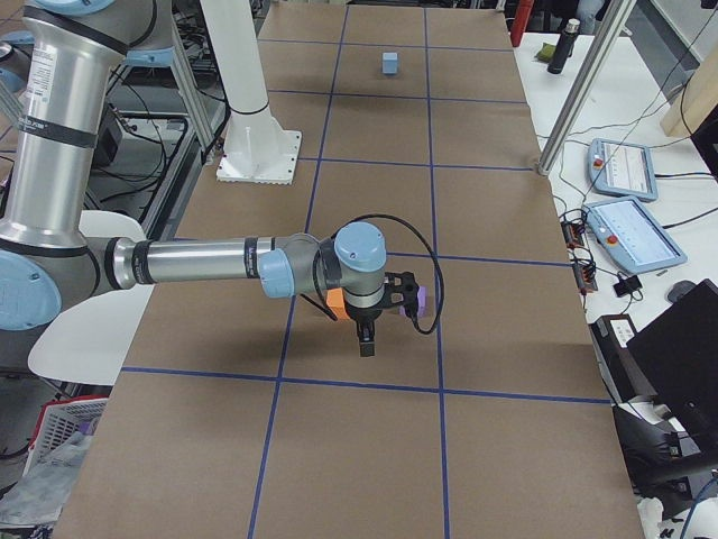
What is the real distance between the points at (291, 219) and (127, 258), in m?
0.65
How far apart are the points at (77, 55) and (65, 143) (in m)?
0.11
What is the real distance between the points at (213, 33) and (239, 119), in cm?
26.4
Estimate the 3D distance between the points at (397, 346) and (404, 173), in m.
0.65
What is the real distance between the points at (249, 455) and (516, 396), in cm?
63.6
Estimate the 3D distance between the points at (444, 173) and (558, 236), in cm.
42.3
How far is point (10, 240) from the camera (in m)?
0.55
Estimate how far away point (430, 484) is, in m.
0.89
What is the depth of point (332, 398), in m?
0.99
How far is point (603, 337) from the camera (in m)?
1.16
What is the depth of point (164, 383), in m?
1.01
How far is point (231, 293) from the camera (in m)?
1.16
